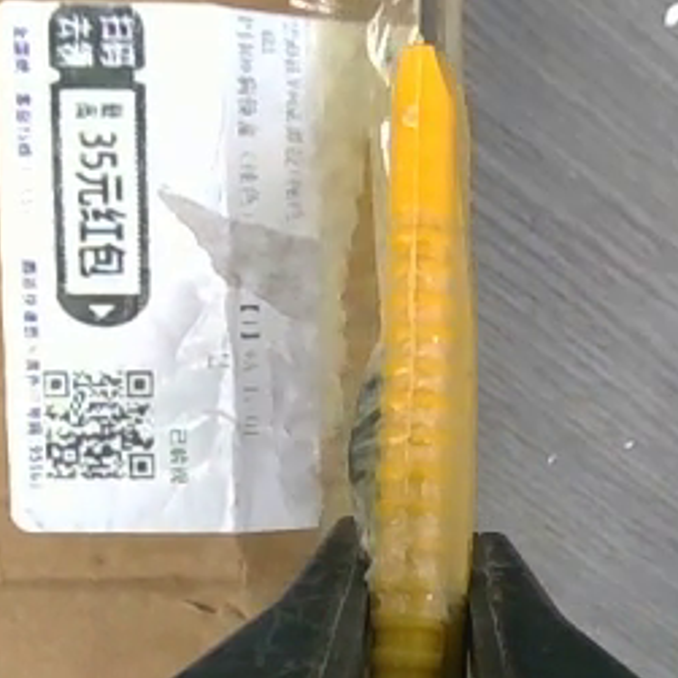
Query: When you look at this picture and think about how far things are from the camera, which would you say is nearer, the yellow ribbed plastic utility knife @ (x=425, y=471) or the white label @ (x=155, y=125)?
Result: The yellow ribbed plastic utility knife
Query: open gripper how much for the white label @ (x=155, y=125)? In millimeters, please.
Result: Approx. 44mm
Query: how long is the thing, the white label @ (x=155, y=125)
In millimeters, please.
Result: Approx. 73mm
